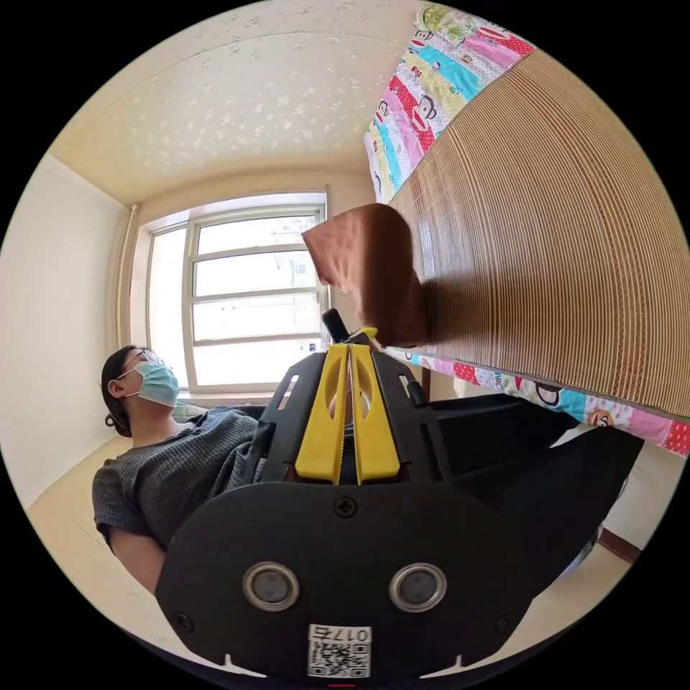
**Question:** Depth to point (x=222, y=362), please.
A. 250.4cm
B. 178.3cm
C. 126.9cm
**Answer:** B. 178.3cm

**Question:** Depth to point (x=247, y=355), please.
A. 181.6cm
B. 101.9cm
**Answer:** A. 181.6cm

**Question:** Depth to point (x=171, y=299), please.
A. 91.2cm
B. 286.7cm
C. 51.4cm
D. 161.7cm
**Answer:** D. 161.7cm

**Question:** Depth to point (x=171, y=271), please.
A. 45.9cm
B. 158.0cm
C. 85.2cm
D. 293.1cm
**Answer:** B. 158.0cm

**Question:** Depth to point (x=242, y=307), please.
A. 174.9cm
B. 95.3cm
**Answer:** A. 174.9cm

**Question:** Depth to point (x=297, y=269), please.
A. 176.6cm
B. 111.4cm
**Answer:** A. 176.6cm

